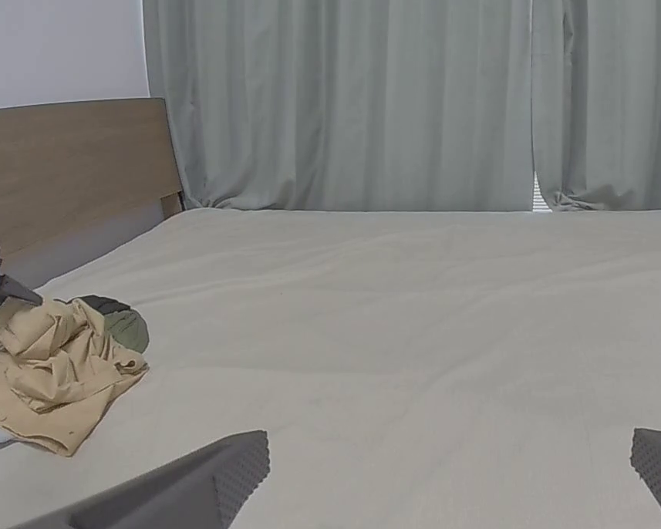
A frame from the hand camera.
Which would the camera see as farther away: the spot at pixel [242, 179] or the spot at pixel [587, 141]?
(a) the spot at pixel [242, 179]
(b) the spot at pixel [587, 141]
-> a
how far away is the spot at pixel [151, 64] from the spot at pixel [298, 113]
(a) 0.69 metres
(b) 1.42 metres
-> a
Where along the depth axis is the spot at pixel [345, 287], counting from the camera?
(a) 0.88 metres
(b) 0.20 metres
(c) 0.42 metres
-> a
